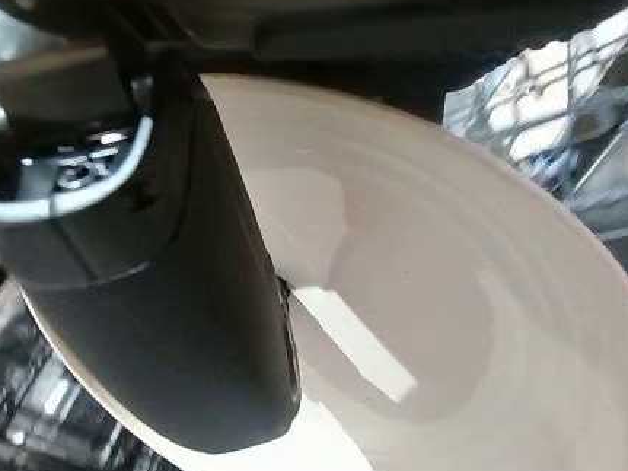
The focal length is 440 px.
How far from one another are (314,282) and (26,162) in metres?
0.097

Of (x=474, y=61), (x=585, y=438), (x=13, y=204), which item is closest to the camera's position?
(x=13, y=204)

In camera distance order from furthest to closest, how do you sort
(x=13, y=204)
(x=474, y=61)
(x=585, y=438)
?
1. (x=585, y=438)
2. (x=474, y=61)
3. (x=13, y=204)

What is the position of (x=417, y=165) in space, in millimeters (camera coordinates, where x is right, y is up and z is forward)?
(19, 13, 86)

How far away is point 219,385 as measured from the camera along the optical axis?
0.217ft

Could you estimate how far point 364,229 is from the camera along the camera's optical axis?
0.368ft

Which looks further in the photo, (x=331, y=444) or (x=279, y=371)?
(x=331, y=444)

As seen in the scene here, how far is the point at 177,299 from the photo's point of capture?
0.054 meters

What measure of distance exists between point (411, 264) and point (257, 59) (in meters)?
0.068

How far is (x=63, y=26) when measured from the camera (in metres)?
0.050

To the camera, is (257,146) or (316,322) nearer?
(257,146)

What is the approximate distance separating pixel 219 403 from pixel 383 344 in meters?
0.081

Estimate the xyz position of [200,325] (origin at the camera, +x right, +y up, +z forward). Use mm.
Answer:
(-15, -12, 59)

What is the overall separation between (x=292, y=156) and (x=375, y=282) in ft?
0.156

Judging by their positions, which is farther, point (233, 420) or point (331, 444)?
point (331, 444)

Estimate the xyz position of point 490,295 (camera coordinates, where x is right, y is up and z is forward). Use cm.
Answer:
(4.3, -1.5, 10.9)

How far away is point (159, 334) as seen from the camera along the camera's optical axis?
5.7cm

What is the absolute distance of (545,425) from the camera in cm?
12.5

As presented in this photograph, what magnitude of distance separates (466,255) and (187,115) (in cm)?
7.4

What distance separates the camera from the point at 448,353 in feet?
0.430

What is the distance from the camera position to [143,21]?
5.2 centimetres

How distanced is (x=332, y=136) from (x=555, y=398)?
0.306ft

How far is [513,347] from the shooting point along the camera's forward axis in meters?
0.119
